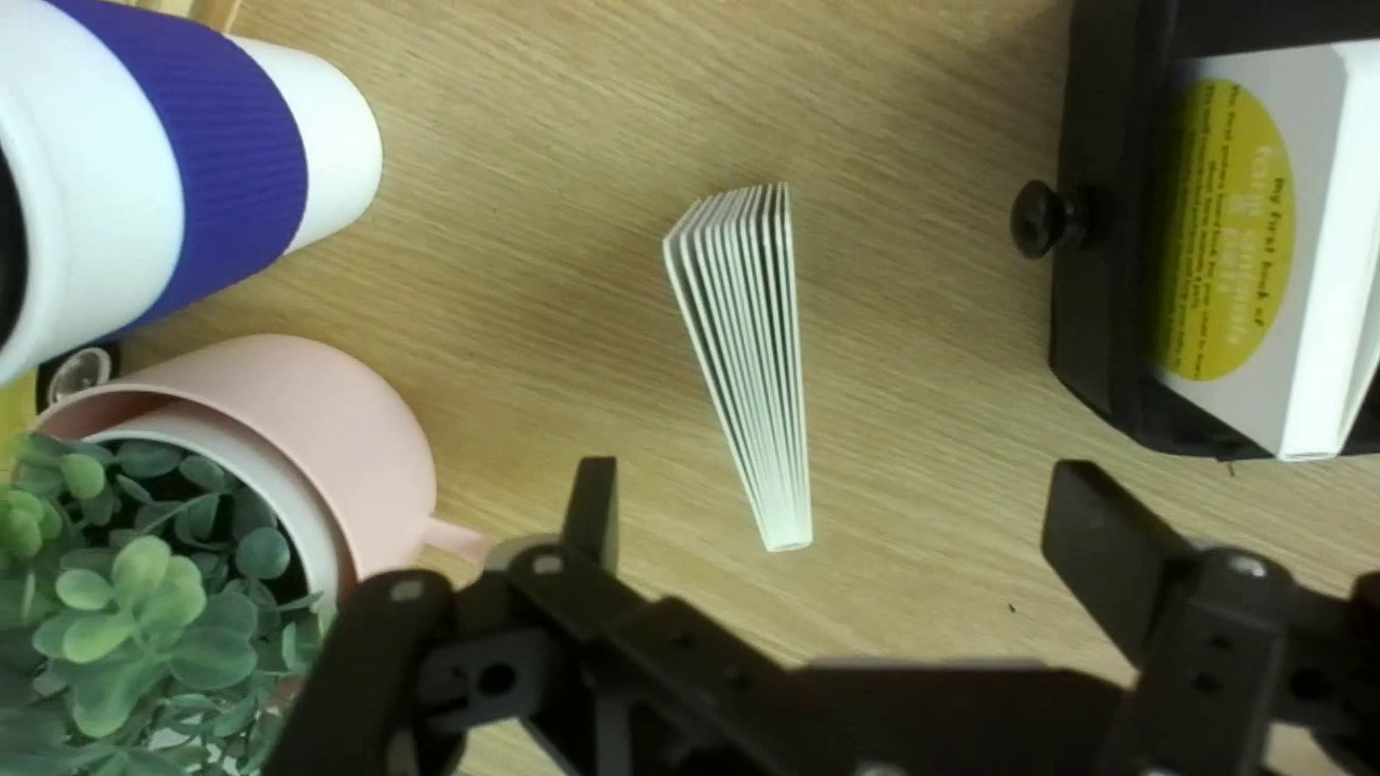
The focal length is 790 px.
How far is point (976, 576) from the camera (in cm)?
33.0
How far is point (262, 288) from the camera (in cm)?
32.1
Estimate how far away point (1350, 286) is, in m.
0.172
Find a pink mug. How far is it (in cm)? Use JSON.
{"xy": [294, 389], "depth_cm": 27.4}
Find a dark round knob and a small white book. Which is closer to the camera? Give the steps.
Dark round knob: pixel (1047, 213), depth ≈ 23.7 cm
Small white book: pixel (1267, 224), depth ≈ 18.3 cm
Compare the depths: 18.3 < 23.7
Closer: small white book
